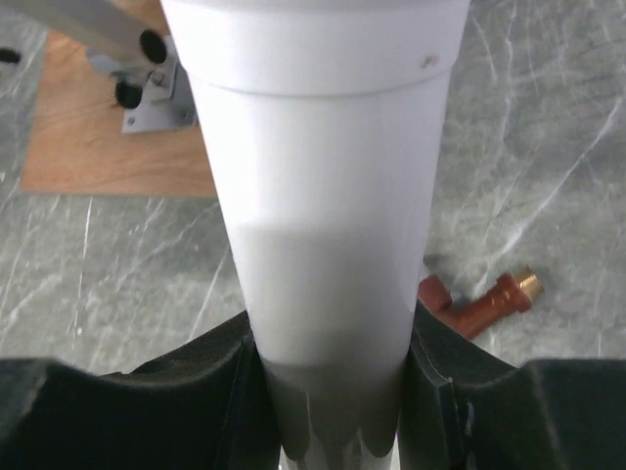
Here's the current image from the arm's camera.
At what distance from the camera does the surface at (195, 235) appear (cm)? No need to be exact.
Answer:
41 centimeters
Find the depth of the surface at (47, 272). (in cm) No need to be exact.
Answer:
52 centimeters
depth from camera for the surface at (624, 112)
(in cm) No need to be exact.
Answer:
25 centimeters
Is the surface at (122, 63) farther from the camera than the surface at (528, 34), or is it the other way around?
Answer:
the surface at (122, 63)
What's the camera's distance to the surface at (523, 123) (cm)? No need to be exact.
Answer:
28 centimeters
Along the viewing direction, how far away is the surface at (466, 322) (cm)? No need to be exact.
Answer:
26 centimeters
